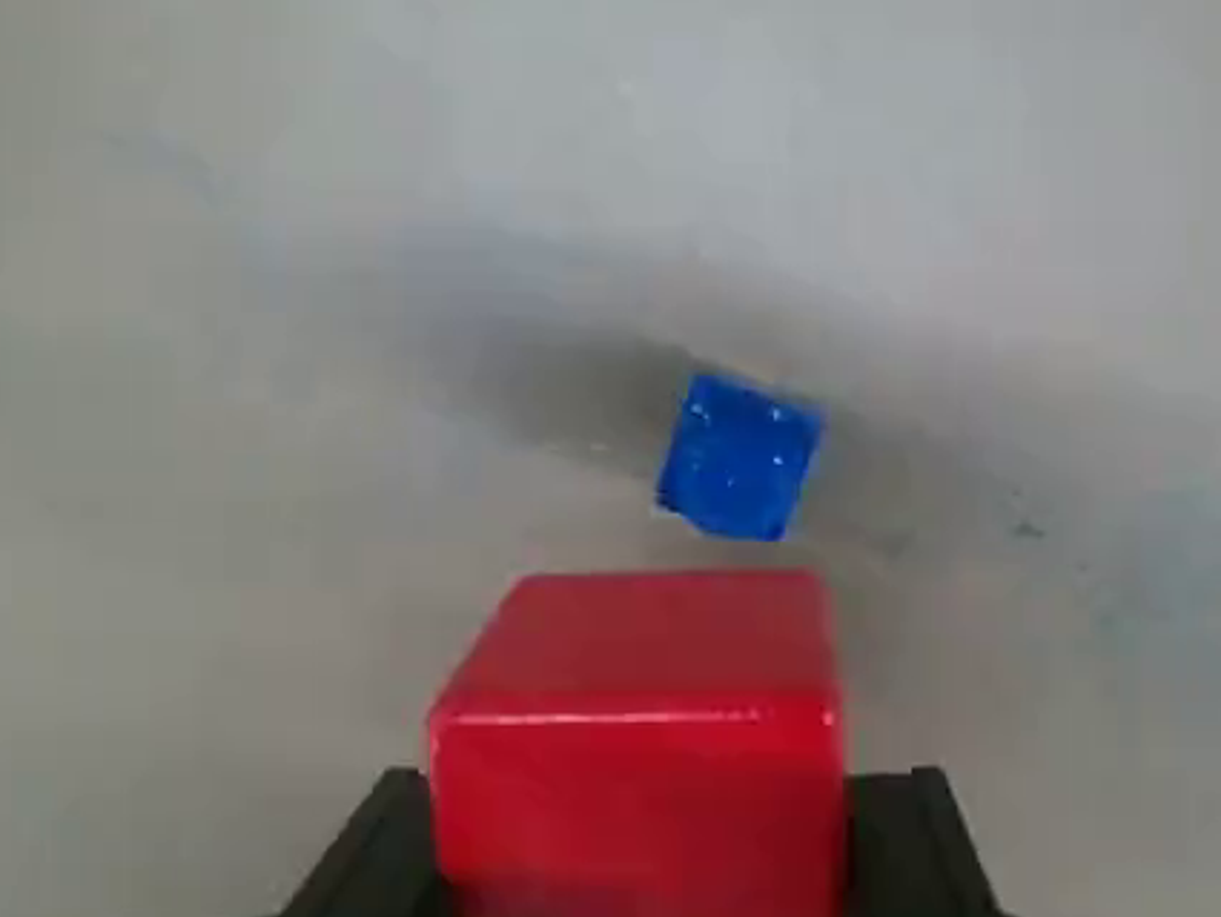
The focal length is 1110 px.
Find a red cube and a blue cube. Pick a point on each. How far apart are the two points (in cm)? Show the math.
Red cube: pixel (634, 735), depth ≈ 11.6 cm
Blue cube: pixel (743, 448), depth ≈ 24.4 cm
Gap in the image plane ≈ 3.4 cm
Depth gap = 24.4 − 11.6 = 12.8 cm
Straight-line distance = √(gap in the image plane² + depth gap²) = √(3.4² + 12.8²) = 13.2 cm
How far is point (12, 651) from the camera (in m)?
0.300
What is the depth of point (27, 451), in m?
0.289
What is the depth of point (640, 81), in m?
0.270
